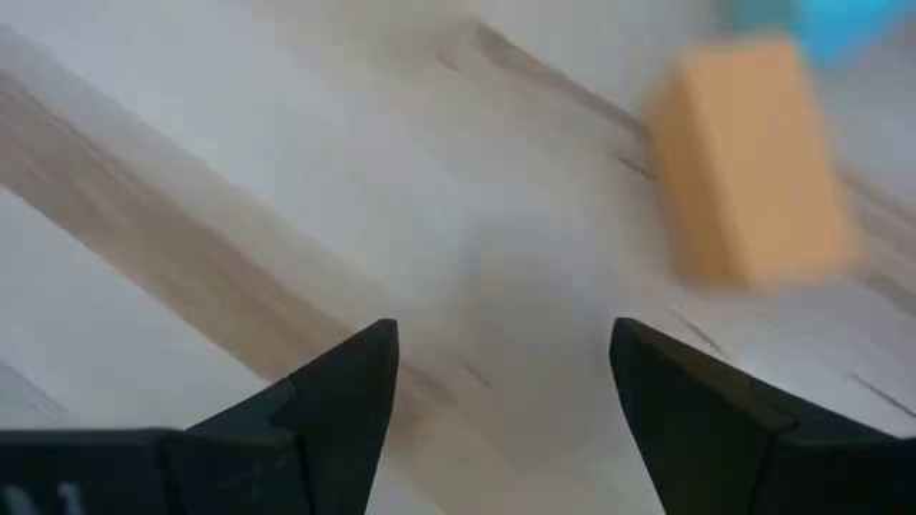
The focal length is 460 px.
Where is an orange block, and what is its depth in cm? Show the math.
Position in the image: (762, 222)
Edge pixels: (721, 44), (775, 283)
Apparent size = √((775 − 721)² + (283 − 44)²) = 245 px
True size ≈ 5.9 cm
Distance = focal length × true size ÷ apparent size = 460 × 5.9 ÷ 245 = 11.1 cm
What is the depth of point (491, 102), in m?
0.142
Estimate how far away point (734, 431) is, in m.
0.065
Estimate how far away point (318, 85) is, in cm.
14.3
